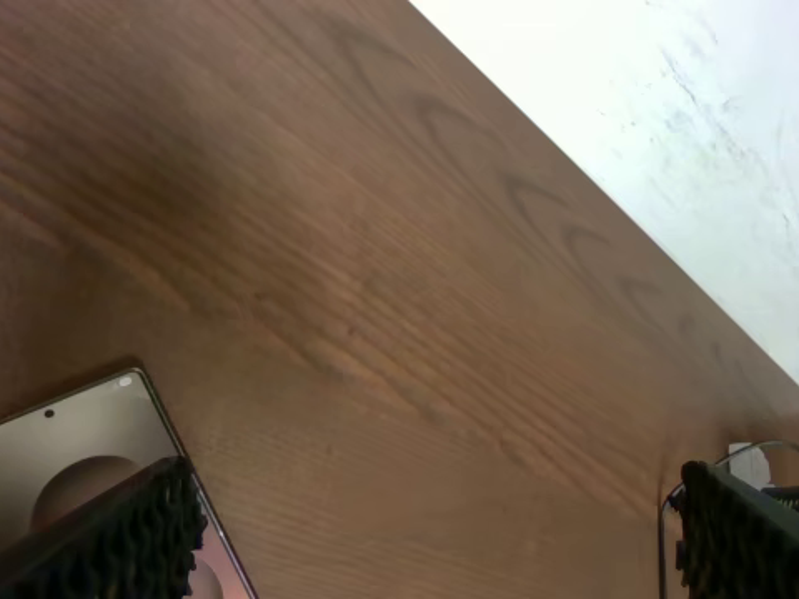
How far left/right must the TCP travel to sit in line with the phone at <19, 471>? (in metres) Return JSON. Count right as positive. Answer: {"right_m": -0.173}
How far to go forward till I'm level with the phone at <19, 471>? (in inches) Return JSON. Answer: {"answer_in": 3.6}
